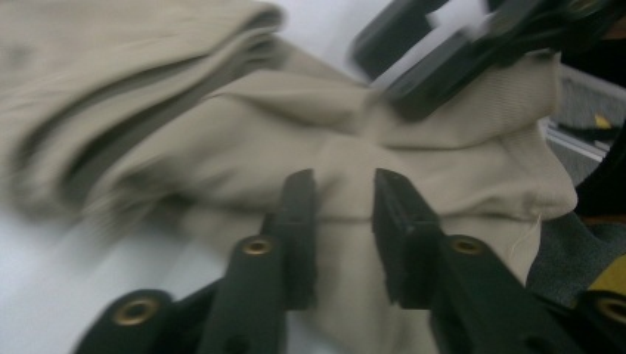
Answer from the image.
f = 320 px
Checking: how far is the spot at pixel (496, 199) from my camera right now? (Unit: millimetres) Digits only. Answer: 124
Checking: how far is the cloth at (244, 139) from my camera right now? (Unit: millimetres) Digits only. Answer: 117
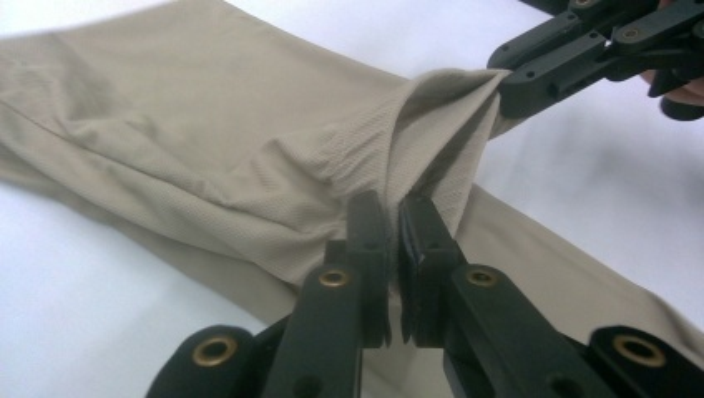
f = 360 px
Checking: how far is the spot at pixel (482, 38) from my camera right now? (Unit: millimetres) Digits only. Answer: 341
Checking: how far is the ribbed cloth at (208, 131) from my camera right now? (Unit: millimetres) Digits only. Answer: 203
